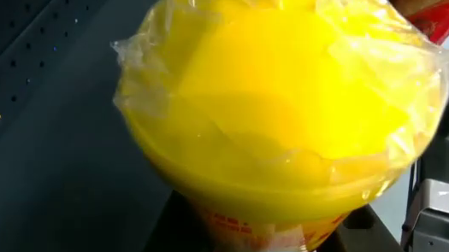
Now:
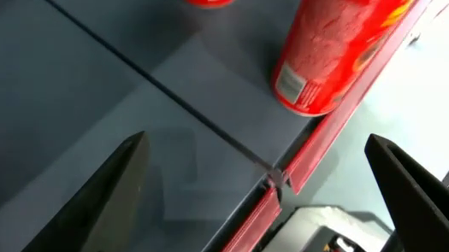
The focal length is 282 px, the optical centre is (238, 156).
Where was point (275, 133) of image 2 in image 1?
out of view
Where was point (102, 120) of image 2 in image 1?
out of view
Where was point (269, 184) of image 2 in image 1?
out of view
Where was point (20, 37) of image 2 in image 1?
out of view
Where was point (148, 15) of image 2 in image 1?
[55, 236]
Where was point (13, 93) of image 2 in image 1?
out of view
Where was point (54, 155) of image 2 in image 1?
out of view
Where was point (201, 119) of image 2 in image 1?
out of view
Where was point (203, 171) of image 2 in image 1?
out of view
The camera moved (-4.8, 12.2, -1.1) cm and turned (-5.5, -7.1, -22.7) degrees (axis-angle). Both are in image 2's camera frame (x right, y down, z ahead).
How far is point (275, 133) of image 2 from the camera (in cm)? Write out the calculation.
Match in image 1: out of view, so can't triangulate
Depth by eye ≈ 23.9 cm
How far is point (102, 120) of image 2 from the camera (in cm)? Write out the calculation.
Match in image 1: out of view, so can't triangulate
Depth by eye ≈ 23.1 cm
